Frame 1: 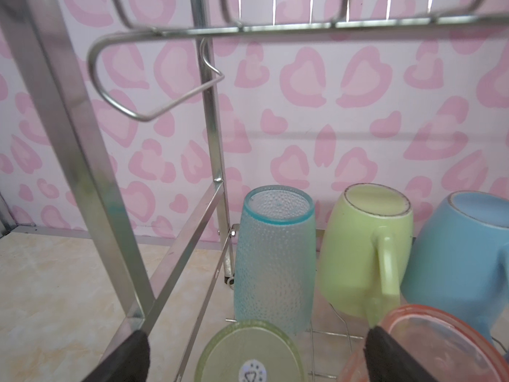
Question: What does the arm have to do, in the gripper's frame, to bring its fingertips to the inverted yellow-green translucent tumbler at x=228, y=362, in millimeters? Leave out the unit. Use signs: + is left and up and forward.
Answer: [12, -31, 12]

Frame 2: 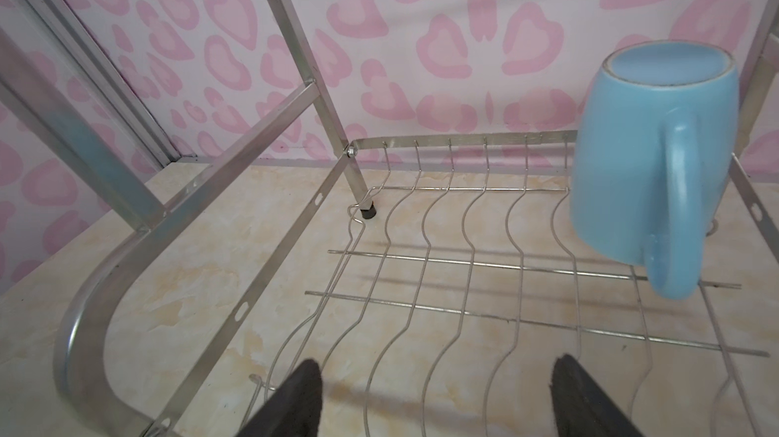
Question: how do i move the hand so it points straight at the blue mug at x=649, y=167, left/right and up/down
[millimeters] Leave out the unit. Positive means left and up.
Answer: [-112, 20]

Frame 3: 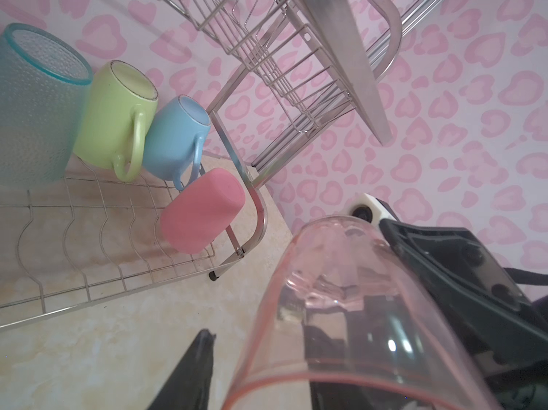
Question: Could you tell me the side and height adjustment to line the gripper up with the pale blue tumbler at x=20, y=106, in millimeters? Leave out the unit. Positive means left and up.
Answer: [182, 66]

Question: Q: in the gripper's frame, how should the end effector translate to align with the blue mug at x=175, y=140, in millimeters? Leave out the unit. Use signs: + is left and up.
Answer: [112, 8]

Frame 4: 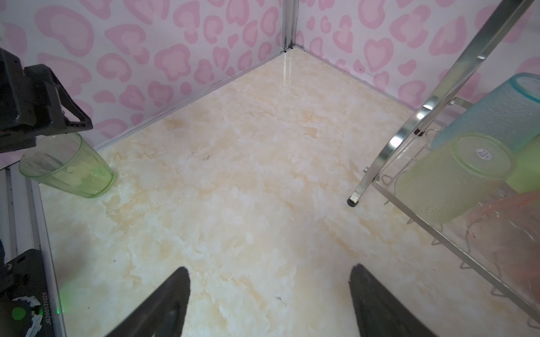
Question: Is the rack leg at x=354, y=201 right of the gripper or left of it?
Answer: right

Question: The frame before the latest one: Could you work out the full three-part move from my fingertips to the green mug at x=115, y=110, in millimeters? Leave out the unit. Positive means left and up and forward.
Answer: [154, 53, 225]

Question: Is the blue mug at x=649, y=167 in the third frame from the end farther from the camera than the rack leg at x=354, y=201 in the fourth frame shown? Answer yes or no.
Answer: no

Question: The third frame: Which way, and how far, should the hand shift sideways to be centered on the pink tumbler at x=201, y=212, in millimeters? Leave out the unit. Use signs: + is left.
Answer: 67

